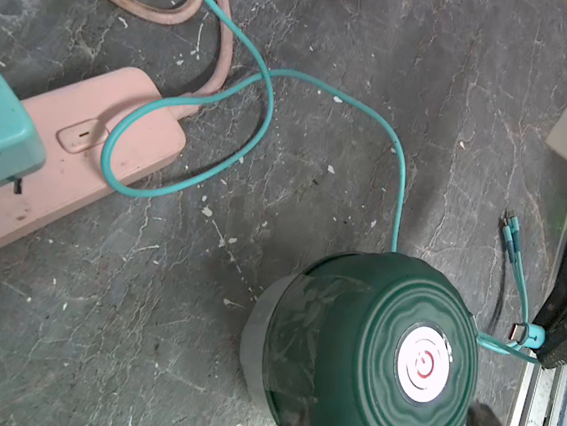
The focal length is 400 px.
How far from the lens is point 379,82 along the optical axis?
1.008ft

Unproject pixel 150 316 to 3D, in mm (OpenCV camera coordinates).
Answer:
(-62, 48, 227)

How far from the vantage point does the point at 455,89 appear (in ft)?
1.114

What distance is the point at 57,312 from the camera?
21.5cm

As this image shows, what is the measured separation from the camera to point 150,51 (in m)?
0.251

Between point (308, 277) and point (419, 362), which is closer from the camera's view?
point (419, 362)

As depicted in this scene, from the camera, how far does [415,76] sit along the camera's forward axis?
32.3 cm

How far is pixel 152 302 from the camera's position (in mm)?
229

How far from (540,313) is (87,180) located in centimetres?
21.7

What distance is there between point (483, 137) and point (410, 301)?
0.257 meters

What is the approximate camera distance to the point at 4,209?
191mm

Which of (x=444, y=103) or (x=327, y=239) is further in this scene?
(x=444, y=103)

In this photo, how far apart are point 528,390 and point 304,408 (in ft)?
0.890

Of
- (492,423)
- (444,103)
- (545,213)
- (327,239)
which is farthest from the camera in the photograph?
(545,213)

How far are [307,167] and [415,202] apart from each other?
0.302 feet

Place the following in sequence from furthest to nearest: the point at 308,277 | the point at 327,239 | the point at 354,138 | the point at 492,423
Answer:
the point at 354,138 > the point at 327,239 > the point at 308,277 > the point at 492,423

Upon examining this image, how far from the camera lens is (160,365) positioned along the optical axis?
0.737 ft

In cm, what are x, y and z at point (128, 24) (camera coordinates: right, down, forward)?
(-8.0, -9.7, 24.9)

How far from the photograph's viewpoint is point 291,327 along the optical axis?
0.163 metres

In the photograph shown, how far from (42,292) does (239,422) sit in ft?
0.363

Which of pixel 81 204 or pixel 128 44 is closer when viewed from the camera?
pixel 81 204

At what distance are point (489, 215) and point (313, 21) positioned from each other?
210 mm

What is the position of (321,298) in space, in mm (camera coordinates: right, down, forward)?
(16, 31, 158)
